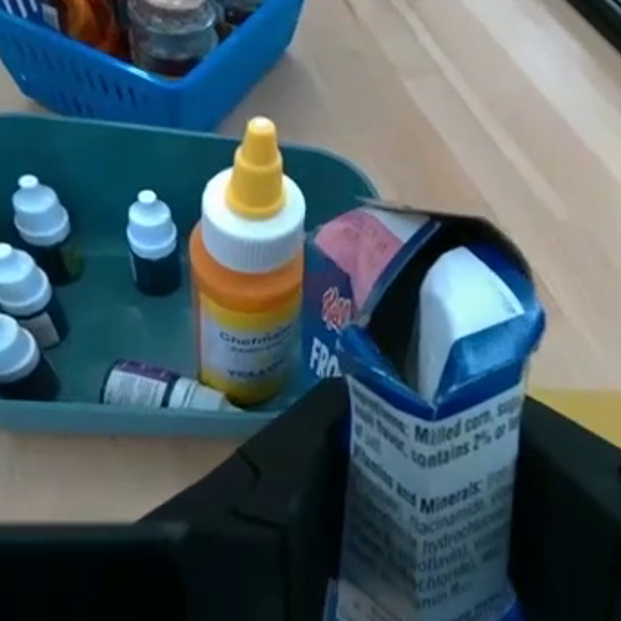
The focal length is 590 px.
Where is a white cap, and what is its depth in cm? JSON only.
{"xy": [153, 235], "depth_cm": 21.6}
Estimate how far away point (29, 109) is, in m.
0.29
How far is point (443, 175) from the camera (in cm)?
32.5
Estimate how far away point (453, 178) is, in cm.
32.5
